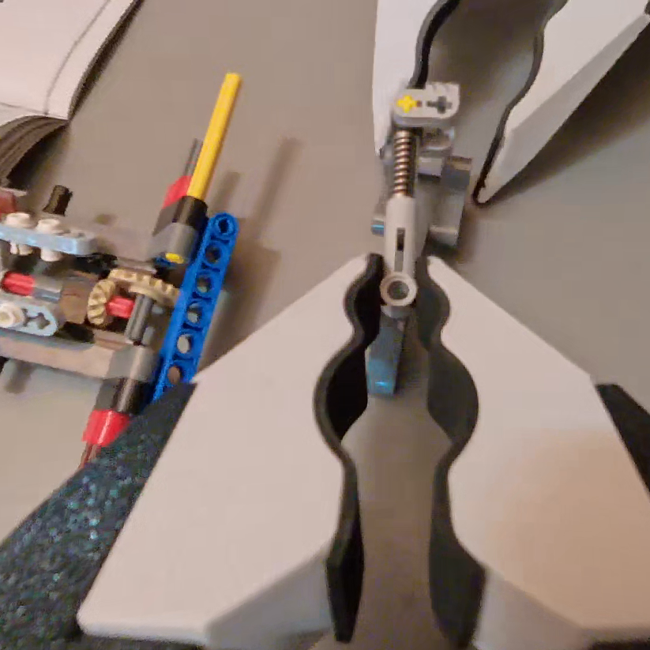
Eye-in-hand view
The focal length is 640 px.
Q: How far away does point (350,61) sit from the point where this was shot? Reply in plain English.
A: Point (350,61) is at a depth of 8.7 inches.
Q: Need depth of point (540,391) from the camera. Reply in plain English.
A: Point (540,391) has a depth from the camera of 3.6 inches.
Q: What distance separates point (120,476) from the camera? Reply in plain English.
A: Seen from the camera, point (120,476) lies at a depth of 3.3 inches.
Q: Please report the distance between the lens and point (24,609). Reply in plain English.
A: The distance between the lens and point (24,609) is 2.7 inches.
Q: how far away is point (145,432) from the camera in this shot
Reply in plain English.
A: The range from the camera to point (145,432) is 3.6 inches.
